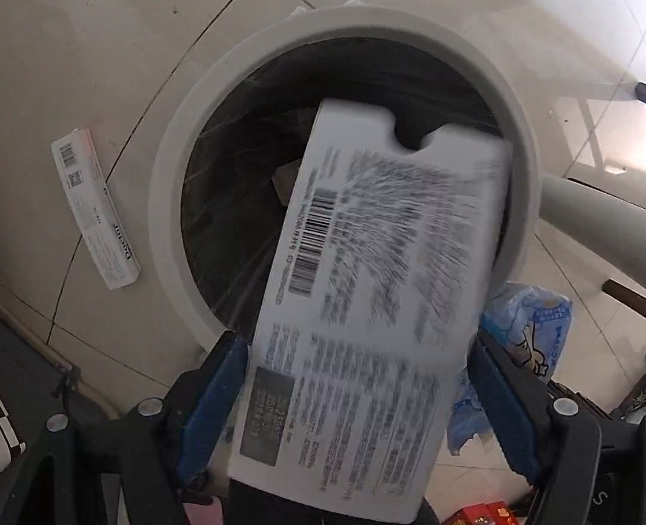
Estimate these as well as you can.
- Between the long box seen at (96, 217) and the bin seen at (347, 21), how far is it?
- I get 15 inches.
- Does the long box seen at (96, 217) lie farther from the camera than the bin seen at (347, 21)?
- Yep
- Of point (502, 389) and point (628, 36), which sits deeper in the scene?
- Point (628, 36) is further away.
- Point (137, 266) — depth?
- Around 18 inches.
